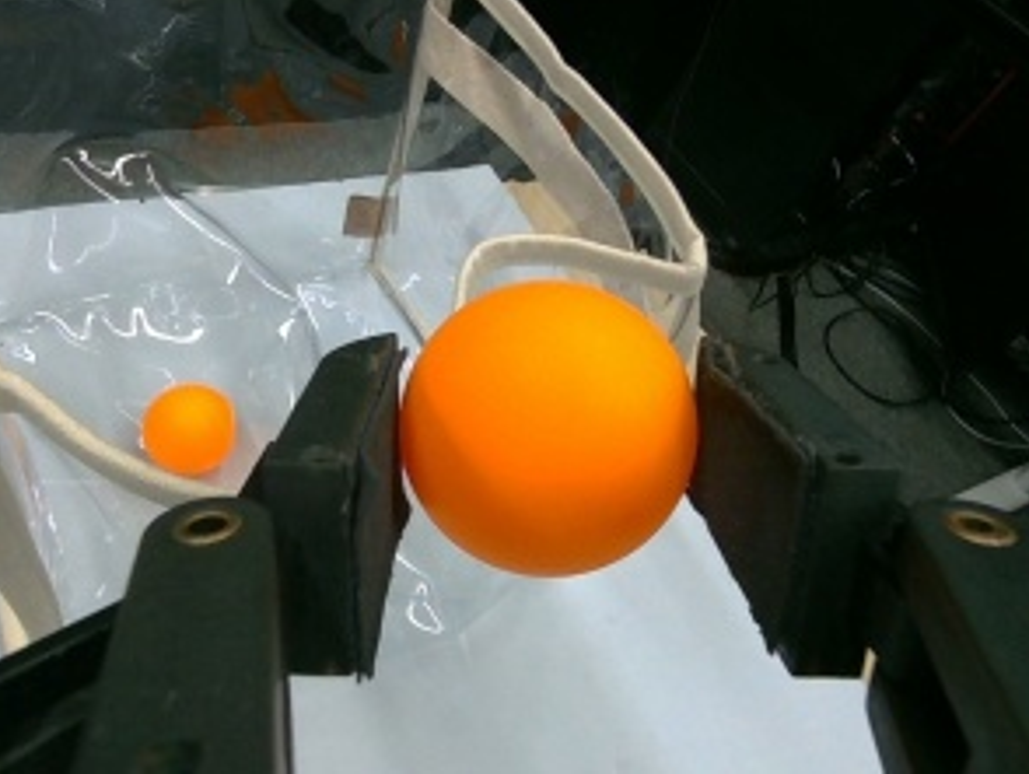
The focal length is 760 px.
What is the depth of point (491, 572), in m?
0.361
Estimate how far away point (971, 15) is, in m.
0.928
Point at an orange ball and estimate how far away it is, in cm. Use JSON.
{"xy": [190, 425], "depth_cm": 32.8}
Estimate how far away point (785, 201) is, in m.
1.577
